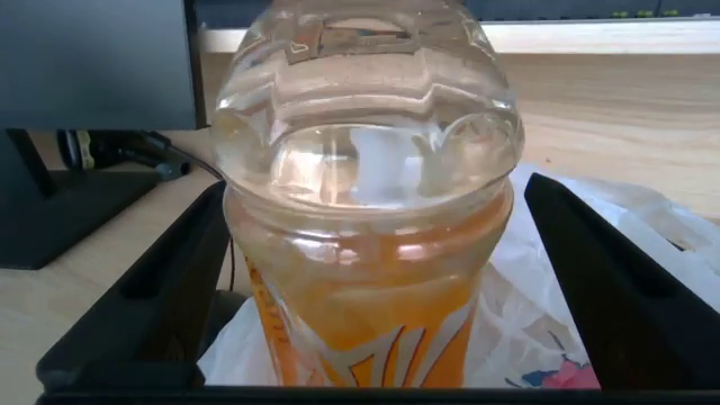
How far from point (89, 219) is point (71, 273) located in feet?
0.26

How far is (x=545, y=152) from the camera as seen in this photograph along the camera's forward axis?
391 mm

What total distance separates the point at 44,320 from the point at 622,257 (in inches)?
14.33

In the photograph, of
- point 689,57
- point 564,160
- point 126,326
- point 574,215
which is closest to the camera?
point 126,326

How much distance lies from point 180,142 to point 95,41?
8.31 inches

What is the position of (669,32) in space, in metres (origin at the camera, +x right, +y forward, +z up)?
(0.203, 0.241, 0.112)

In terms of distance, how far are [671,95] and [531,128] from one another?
11.7cm

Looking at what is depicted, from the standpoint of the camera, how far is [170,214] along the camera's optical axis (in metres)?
0.41

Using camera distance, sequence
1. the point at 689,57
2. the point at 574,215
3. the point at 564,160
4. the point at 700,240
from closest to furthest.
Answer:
the point at 574,215 < the point at 700,240 < the point at 689,57 < the point at 564,160

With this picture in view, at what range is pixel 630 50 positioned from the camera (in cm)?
25.0

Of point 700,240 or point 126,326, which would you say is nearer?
point 126,326

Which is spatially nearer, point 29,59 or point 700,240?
point 700,240

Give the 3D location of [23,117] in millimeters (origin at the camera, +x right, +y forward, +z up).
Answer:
(-313, 344, 80)

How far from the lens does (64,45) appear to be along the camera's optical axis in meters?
0.32

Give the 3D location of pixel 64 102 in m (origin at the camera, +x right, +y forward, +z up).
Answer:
(-0.267, 0.334, 0.091)

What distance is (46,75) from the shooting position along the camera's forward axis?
32.8 centimetres

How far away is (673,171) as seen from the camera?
364 mm

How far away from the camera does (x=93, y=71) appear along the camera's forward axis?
1.052 feet

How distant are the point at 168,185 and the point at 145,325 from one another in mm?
461

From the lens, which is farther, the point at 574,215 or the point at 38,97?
the point at 38,97

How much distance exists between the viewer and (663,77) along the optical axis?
329 millimetres

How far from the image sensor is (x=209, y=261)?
0.10 m

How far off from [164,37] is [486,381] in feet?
1.14
